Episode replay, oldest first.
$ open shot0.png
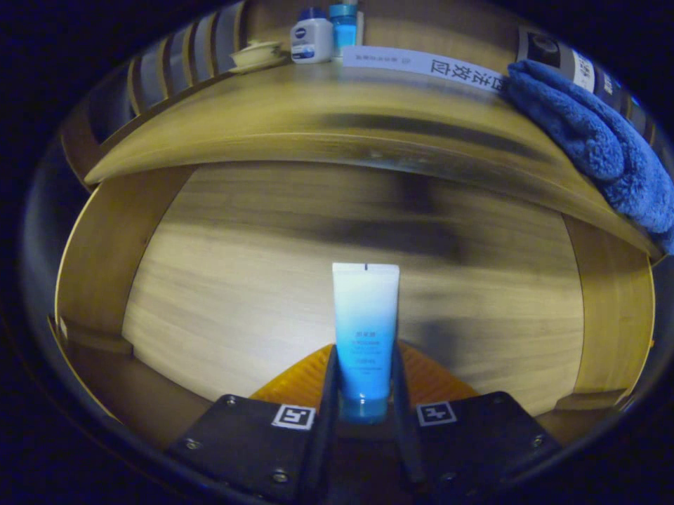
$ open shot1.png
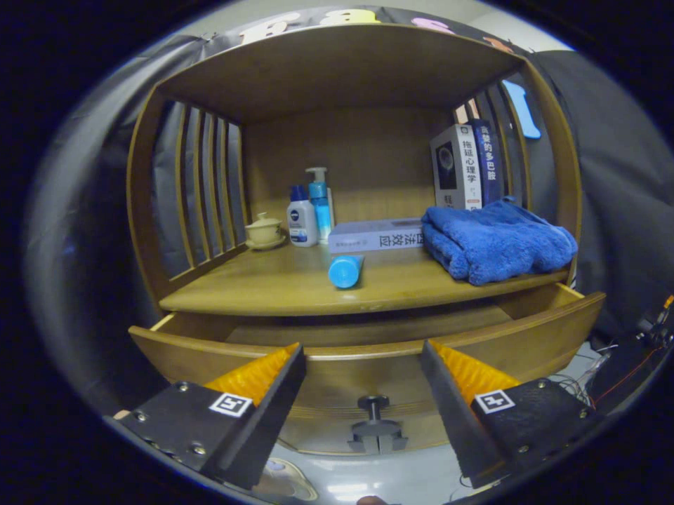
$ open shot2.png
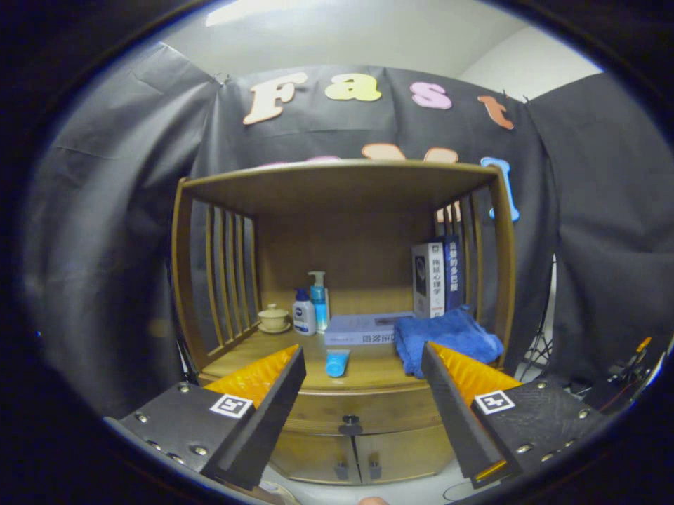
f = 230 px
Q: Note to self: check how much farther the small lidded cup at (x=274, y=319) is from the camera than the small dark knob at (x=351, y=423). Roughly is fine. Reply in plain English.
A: That's about 30cm.
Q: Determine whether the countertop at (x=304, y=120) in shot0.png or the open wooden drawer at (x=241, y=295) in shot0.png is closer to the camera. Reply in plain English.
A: The nearer one is the countertop.
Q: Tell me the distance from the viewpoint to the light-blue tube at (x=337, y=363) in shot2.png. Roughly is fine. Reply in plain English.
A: 34cm from the camera.
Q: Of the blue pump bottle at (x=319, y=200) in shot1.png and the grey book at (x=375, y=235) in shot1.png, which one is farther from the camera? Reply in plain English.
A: The blue pump bottle is farther.
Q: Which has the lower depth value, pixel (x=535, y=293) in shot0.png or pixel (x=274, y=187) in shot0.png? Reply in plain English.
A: Closer: pixel (x=535, y=293) in shot0.png
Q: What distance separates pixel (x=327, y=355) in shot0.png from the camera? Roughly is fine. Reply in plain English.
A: That's 13cm.
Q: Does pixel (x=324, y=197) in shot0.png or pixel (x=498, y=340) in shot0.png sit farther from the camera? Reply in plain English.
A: pixel (x=324, y=197) in shot0.png
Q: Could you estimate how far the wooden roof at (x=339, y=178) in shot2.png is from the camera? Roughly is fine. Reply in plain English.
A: It's roughly 38cm from the lens.
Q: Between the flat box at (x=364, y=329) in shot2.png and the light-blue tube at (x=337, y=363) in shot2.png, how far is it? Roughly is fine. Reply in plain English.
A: The distance is about 18cm.
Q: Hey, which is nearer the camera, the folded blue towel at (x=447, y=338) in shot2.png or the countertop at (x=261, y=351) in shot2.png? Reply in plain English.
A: Looks like the folded blue towel.
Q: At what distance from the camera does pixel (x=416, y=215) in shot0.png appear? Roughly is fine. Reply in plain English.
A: Approximately 19cm.
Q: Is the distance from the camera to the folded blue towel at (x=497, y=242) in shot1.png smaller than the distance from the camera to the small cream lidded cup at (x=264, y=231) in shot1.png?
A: Yes.
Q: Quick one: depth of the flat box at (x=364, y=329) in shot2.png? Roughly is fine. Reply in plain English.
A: About 50cm from the camera.
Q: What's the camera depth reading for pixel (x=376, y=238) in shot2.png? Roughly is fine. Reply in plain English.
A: That's 66cm.
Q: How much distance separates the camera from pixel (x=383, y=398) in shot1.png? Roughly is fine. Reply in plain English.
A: Maybe 14cm.
